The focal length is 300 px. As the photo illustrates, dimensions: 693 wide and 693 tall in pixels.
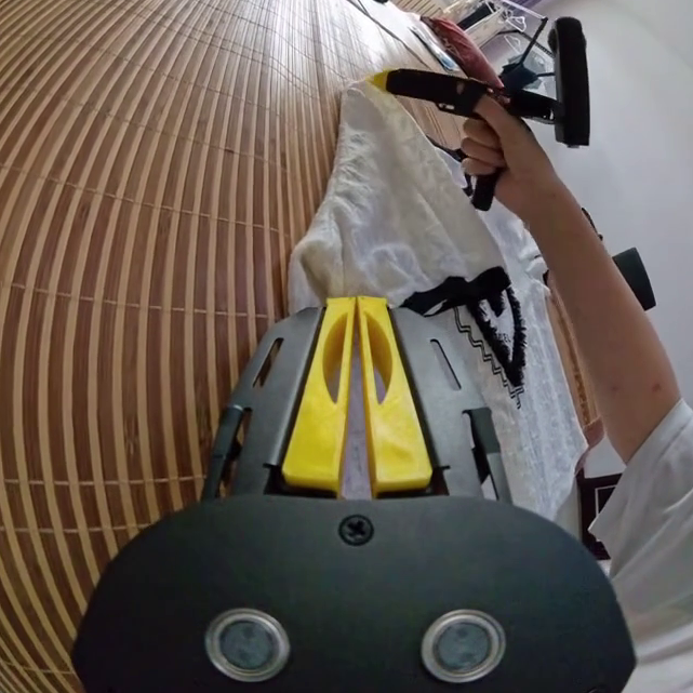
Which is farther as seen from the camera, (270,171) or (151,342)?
(270,171)

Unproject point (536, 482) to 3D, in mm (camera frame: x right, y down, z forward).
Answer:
(299, 229, 409)

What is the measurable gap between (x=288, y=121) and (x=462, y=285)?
0.852 feet

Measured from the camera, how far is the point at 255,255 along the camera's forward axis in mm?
202

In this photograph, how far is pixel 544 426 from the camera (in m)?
0.48

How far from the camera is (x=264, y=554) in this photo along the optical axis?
0.05m

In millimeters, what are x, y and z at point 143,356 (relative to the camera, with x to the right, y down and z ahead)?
(-108, 9, 142)

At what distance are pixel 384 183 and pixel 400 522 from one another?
1.033 feet

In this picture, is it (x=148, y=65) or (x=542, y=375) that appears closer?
(x=148, y=65)

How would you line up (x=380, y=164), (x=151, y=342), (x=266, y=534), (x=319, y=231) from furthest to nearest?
(x=380, y=164), (x=319, y=231), (x=151, y=342), (x=266, y=534)

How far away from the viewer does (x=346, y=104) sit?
295 mm

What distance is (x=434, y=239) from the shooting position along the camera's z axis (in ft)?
1.01

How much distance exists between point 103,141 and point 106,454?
19.2cm

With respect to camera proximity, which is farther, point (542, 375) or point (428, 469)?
point (542, 375)

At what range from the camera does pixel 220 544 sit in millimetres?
49

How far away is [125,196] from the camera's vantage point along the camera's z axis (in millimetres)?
145

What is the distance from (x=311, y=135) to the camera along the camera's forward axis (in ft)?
0.90

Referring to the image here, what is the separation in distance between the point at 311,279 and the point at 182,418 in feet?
0.41

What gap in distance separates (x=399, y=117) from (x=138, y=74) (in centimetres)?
31.9

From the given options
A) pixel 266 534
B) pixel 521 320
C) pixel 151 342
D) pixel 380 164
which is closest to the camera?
pixel 266 534

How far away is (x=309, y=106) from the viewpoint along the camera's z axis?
28.2 centimetres

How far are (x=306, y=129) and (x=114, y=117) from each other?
0.649 ft

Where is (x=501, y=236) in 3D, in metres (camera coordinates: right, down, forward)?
(0.354, -0.242, 0.606)
